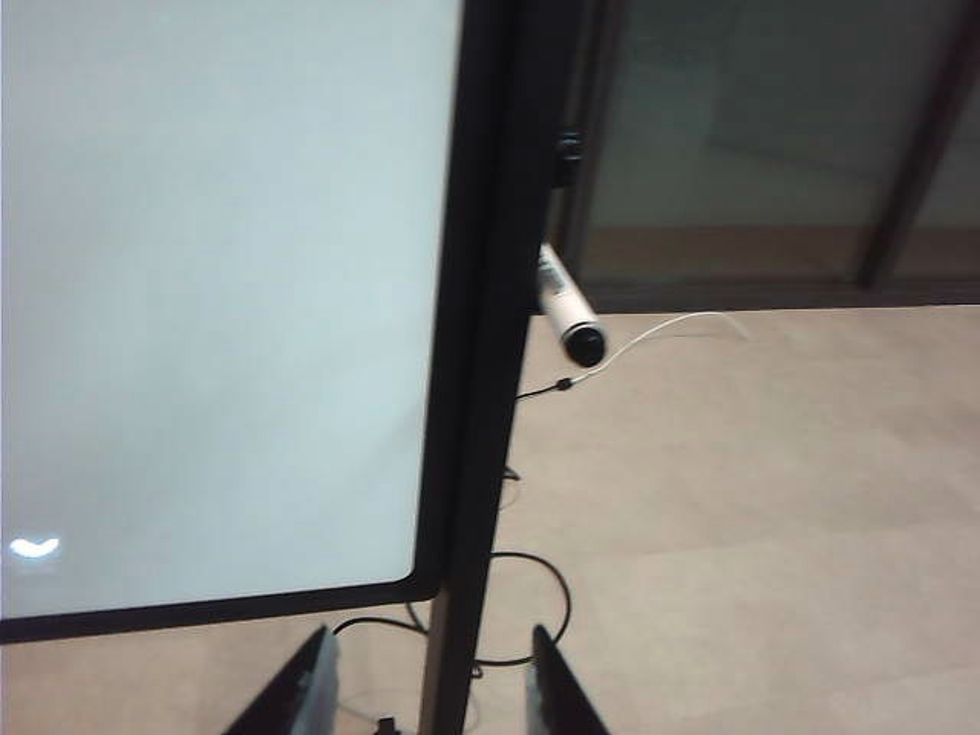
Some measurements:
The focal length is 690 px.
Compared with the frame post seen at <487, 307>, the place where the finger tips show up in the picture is lower.
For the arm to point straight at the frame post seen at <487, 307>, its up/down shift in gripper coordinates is 4.2 cm down.
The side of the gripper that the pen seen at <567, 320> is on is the right.
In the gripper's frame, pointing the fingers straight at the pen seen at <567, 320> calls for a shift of 3.0 cm right and 3.7 cm down.
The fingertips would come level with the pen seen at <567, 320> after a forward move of 16.3 cm.
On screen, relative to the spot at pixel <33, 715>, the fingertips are higher.
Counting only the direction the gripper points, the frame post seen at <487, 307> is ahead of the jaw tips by 18.3 cm.
